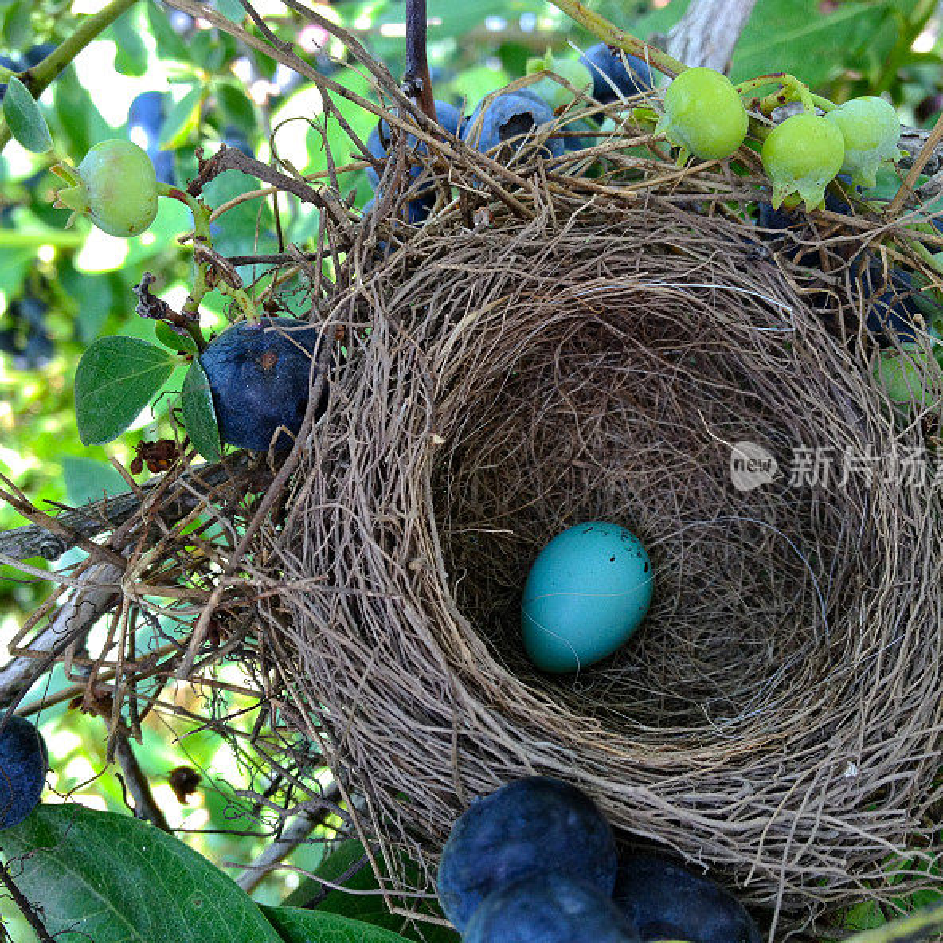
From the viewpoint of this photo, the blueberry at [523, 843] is 13.0 cm away.
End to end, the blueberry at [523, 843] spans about 1.7 cm.
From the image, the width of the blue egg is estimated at 1.7 cm.
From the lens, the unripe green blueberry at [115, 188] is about 13.5 cm away.
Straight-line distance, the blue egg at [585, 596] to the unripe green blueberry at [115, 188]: 8.5 cm.
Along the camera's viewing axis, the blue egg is 18.3 cm out.
